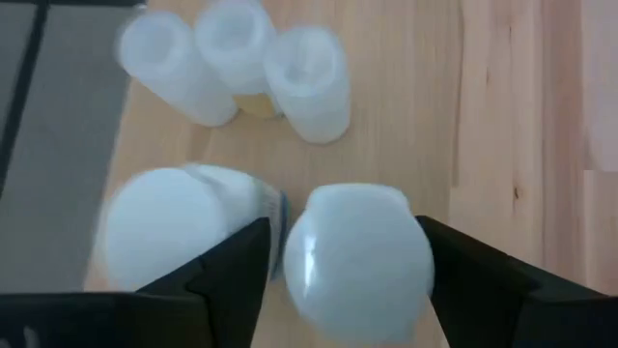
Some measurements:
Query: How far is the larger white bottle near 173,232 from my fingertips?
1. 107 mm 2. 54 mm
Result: 2
